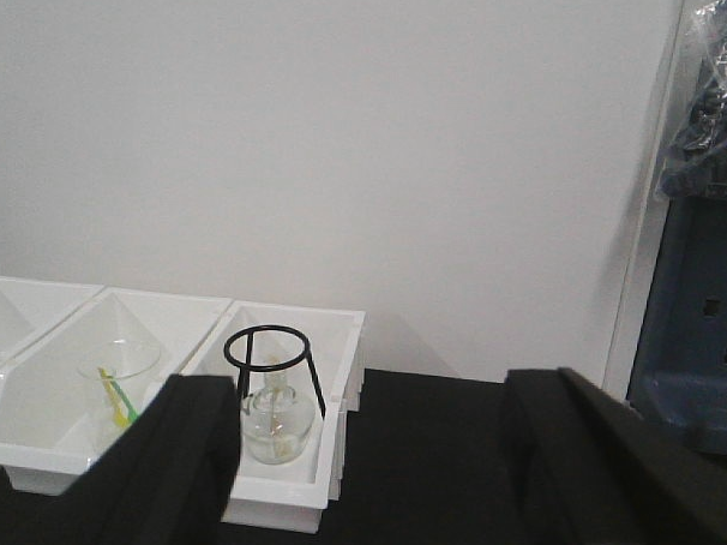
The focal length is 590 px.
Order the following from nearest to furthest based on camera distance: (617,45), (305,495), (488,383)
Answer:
(305,495) → (617,45) → (488,383)

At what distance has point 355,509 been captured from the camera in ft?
1.836

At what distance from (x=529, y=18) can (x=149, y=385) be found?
506mm

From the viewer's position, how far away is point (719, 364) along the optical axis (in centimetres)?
67.2

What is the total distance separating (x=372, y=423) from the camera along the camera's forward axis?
674 mm

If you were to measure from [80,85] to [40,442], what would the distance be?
39.3 cm

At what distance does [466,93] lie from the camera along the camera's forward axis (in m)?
0.629

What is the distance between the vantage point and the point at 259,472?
0.587 metres

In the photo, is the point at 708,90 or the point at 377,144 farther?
the point at 377,144

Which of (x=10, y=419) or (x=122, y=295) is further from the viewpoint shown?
(x=122, y=295)

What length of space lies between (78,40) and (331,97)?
292 millimetres

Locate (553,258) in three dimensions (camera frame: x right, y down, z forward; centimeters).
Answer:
(21.9, -1.6, 68.5)

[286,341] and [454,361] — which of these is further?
[454,361]

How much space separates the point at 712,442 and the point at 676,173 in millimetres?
280

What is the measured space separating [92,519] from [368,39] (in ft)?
2.023

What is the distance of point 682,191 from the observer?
55.6 cm

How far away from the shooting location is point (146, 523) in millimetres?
75

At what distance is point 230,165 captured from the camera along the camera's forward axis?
27.50 inches

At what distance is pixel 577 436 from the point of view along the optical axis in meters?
0.092

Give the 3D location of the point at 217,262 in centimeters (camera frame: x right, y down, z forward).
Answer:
(-18.4, -1.3, 75.0)

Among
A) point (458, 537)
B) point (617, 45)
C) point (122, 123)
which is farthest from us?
point (122, 123)

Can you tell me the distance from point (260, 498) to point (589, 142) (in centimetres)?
47.7

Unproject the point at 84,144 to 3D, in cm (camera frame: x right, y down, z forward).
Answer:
(-33.3, -15.3, 71.5)
